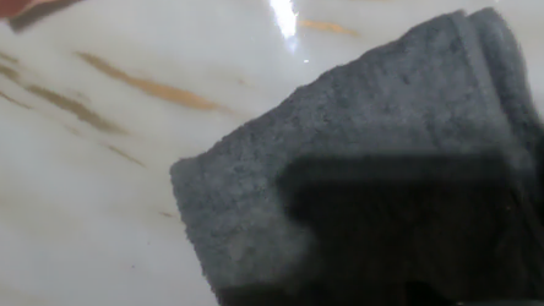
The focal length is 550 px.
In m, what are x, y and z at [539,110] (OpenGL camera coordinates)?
(0.124, 0.020, -0.258)

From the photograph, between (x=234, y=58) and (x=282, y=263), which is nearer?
(x=282, y=263)

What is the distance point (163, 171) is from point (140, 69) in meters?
0.050

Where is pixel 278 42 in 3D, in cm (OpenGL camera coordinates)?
(0.3, 5.2, -25.9)

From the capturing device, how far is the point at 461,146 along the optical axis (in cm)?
22.5

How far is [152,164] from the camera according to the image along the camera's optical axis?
0.267 meters

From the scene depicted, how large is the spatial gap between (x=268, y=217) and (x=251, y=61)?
0.258 ft

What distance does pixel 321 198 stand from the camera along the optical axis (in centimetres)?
22.2

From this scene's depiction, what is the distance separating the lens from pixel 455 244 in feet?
0.757

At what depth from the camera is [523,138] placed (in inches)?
9.44

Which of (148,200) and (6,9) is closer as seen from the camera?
(6,9)

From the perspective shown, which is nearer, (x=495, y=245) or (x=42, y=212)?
(x=495, y=245)

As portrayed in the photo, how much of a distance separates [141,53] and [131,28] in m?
0.012

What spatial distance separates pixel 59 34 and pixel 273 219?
0.445ft

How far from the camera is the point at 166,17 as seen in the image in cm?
26.0

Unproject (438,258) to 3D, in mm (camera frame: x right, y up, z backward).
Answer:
(69, -44, -230)

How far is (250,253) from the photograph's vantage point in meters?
0.226

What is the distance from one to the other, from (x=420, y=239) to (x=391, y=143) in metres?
0.042

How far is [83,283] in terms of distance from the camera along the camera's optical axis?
0.274m

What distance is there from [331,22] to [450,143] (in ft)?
0.260

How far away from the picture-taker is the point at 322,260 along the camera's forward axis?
0.223 metres
